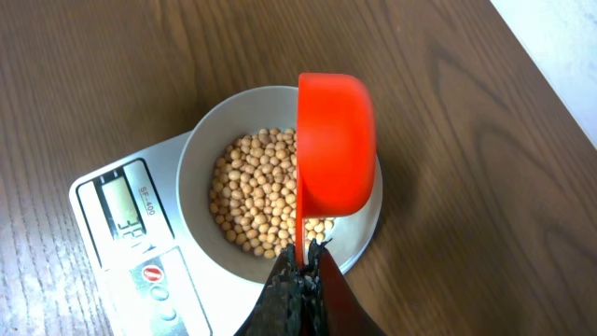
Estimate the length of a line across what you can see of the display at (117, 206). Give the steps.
Real span ≈ 4.7 cm
Endpoints: (108, 182), (131, 239)
Apparent span = √((131 − 108)² + (239 − 182)²) = 61 px
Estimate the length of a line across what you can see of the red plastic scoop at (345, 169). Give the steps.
Real span ≈ 2.7 cm
Endpoints: (298, 169), (374, 170)
Apparent span = √((374 − 298)² + (170 − 169)²) = 76 px
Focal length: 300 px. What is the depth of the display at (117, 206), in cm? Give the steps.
Depth = focal length × real span ÷ apparent span = 300 × 4.7 ÷ 61 = 23.1 cm
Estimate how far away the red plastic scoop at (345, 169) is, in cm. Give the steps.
Depth = focal length × real span ÷ apparent span = 300 × 2.7 ÷ 76 = 10.7 cm
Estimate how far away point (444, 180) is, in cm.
28.2
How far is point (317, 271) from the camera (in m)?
0.08
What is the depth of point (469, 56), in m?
0.32
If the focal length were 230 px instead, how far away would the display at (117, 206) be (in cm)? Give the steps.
Depth = focal length × real span ÷ apparent span = 230 × 4.7 ÷ 61 = 17.7 cm
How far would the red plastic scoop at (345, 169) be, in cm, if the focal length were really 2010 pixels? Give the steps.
Depth = focal length × real span ÷ apparent span = 2010 × 2.7 ÷ 76 = 71.4 cm
